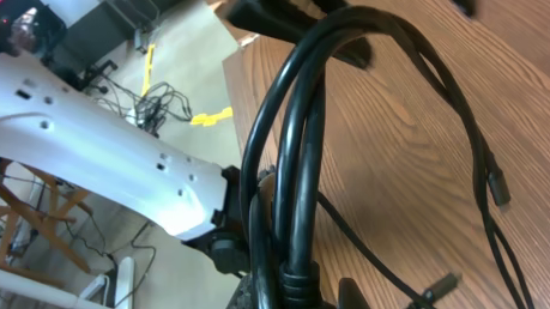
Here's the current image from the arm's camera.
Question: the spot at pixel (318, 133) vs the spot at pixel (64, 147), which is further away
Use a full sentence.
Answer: Of the pair the spot at pixel (318, 133) and the spot at pixel (64, 147), the one farther out is the spot at pixel (64, 147).

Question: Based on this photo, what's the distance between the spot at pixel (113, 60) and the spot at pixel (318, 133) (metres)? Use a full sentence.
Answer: The segment joining the spot at pixel (113, 60) and the spot at pixel (318, 133) has a length of 4.66m.

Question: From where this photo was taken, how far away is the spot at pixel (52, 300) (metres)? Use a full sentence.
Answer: Judging by eye, the spot at pixel (52, 300) is 1.75m from the camera.

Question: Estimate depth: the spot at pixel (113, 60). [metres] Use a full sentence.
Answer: The spot at pixel (113, 60) lies at roughly 4.31m from the camera.

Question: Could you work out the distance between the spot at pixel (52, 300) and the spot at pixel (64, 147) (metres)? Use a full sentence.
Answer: Going straight from the spot at pixel (52, 300) to the spot at pixel (64, 147) covers 1.77m.

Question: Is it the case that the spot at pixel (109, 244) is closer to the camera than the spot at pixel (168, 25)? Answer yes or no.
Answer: Yes.

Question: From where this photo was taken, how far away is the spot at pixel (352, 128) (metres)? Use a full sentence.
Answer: The spot at pixel (352, 128) appears at a camera distance of 0.57m.

